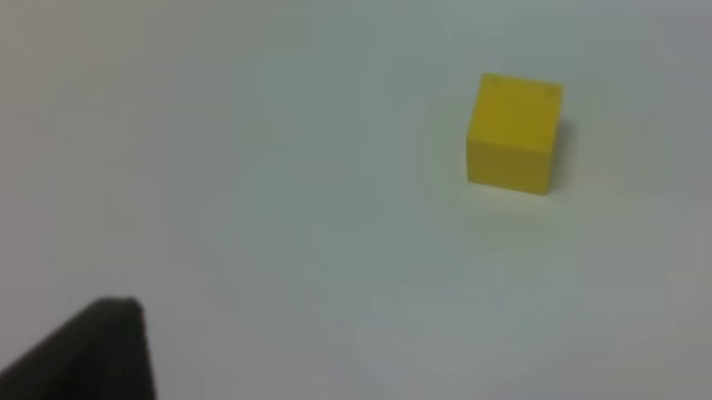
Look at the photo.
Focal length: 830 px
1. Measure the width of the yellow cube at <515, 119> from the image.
4.0 cm
